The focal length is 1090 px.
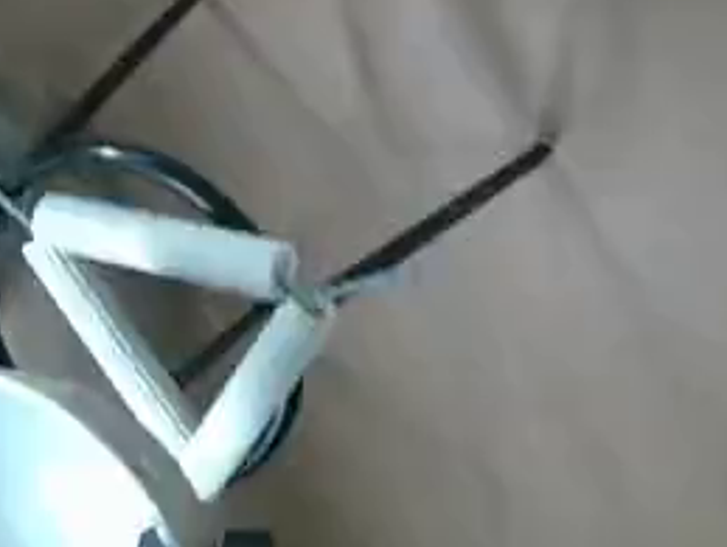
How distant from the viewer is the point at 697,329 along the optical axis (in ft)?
1.041

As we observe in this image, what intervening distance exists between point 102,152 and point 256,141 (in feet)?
0.161

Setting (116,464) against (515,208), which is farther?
(515,208)

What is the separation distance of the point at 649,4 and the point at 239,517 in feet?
0.771

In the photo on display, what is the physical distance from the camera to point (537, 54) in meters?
0.300

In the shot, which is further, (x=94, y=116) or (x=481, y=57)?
(x=94, y=116)

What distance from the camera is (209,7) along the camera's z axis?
0.326m

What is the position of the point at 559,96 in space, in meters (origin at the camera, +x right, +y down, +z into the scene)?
(0.054, -0.049, 0.302)

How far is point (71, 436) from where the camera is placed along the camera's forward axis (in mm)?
170

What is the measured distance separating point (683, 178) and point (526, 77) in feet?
0.165

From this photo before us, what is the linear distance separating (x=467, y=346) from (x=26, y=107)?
0.169 meters

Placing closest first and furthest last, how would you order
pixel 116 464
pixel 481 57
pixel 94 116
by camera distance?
1. pixel 116 464
2. pixel 481 57
3. pixel 94 116

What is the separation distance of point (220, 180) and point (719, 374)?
0.161 m

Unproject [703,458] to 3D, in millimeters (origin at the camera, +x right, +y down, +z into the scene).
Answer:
(99, 54, 333)

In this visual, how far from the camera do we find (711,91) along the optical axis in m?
0.289

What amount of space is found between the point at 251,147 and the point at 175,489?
0.200 metres

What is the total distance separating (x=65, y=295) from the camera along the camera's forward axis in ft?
0.725

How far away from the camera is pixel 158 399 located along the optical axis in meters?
0.216

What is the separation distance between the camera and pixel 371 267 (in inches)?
13.44

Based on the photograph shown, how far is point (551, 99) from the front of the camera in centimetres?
30.4

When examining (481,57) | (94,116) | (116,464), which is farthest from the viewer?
(94,116)

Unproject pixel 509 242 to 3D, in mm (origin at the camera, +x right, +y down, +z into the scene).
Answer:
(42, -10, 326)
